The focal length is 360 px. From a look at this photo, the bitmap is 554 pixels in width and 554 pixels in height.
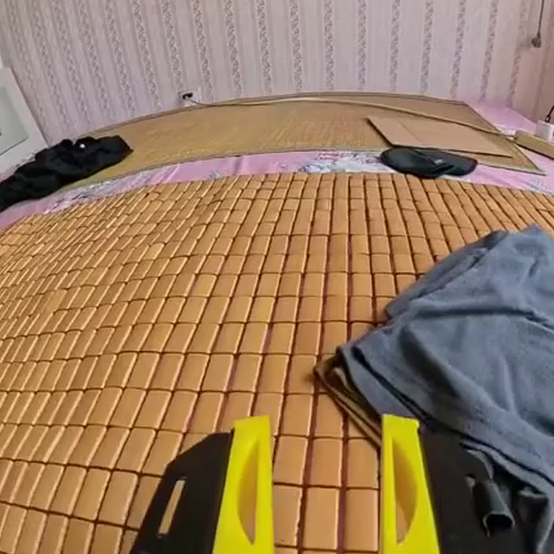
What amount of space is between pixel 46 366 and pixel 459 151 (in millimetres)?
801

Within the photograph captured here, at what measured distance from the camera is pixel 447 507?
0.204ft

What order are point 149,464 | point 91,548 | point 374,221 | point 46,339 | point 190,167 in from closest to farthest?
point 91,548 → point 149,464 → point 46,339 → point 374,221 → point 190,167

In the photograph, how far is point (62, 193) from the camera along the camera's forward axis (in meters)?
0.759

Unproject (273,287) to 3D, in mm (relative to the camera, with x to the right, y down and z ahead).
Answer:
(-3, 9, 326)

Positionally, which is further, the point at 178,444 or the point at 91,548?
the point at 178,444

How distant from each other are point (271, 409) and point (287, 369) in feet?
0.118

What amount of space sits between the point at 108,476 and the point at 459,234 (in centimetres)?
41.6

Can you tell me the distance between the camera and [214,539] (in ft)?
0.202

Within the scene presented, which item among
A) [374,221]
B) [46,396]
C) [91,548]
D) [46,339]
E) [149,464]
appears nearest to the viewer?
[91,548]

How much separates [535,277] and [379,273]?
158 millimetres

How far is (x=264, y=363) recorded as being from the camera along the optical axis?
9.85 inches

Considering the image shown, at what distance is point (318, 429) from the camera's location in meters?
0.200

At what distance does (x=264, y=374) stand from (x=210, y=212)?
0.961 feet

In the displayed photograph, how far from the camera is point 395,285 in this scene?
1.040 ft

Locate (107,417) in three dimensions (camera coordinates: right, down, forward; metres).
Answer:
(-0.121, 0.087, 0.225)

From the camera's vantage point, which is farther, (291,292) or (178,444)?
(291,292)

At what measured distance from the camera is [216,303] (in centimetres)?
31.3

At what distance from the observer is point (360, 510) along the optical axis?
15.5cm

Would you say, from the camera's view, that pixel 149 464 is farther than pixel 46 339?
No

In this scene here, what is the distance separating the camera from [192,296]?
1.072 ft

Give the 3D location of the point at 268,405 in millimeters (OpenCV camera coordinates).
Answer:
(-7, 80, 220)

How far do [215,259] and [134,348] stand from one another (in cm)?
13.2
